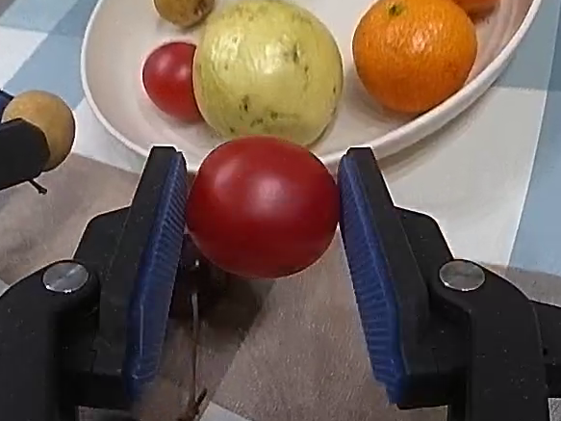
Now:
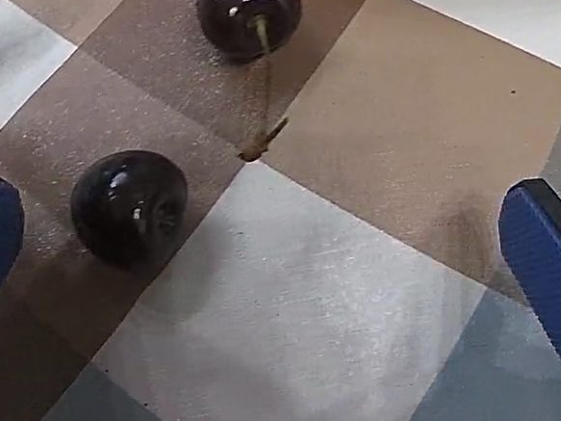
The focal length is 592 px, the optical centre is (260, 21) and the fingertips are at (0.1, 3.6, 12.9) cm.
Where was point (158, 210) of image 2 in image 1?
out of view
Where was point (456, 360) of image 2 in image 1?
out of view
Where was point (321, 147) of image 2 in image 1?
[267, 385]
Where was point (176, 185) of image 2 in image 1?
out of view
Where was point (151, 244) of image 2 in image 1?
out of view
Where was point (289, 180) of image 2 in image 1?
[243, 419]
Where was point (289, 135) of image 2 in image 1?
[233, 382]
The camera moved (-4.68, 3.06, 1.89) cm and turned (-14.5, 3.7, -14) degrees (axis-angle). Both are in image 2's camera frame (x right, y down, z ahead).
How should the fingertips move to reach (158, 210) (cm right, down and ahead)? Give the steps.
Match in image 1: out of view, so can't triangulate
Depth ≈ 13.2 cm
Right of the camera ≈ -2.4 cm
Down from the camera ≈ 4.4 cm
From the fingertips = (right, down, depth) - fingertips = (-2.4, 4.4, 13.2) - (0.1, 3.6, 12.9) = (-2.5, 0.8, 0.3) cm
Would the fingertips close on that exact spot? maybe
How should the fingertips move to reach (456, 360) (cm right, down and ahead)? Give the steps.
Match in image 1: out of view, so can't triangulate
Depth ≈ 11.8 cm
Right of the camera ≈ 4.6 cm
Down from the camera ≈ 8.0 cm
From the fingertips = (right, down, depth) - fingertips = (4.6, 8.0, 11.8) - (0.1, 3.6, 12.9) = (4.5, 4.4, -1.1) cm
Would the fingertips close on that exact spot? no
